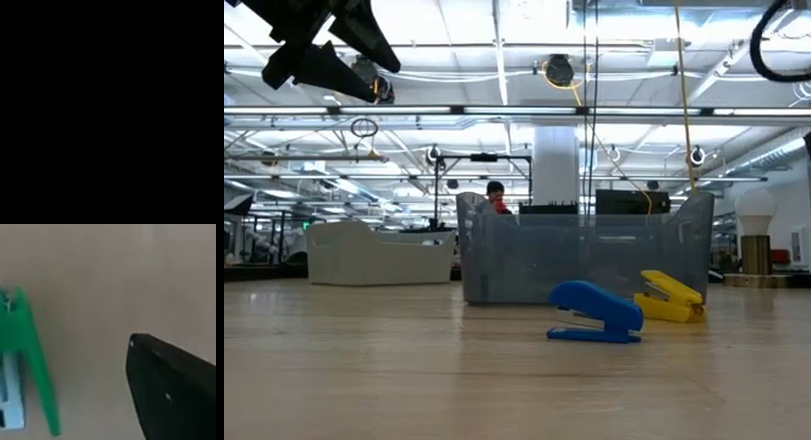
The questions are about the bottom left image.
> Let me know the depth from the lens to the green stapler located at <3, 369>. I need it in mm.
The camera is 113 mm from the green stapler located at <3, 369>.
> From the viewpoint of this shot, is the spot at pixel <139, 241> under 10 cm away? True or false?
False.
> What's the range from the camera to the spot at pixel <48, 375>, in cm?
I'd say 12.8 cm.
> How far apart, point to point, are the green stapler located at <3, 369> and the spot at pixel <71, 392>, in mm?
Close to 24 mm.
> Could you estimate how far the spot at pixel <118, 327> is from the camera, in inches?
Estimated at 5.0 in.
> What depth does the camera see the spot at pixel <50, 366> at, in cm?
12.8 cm or so.
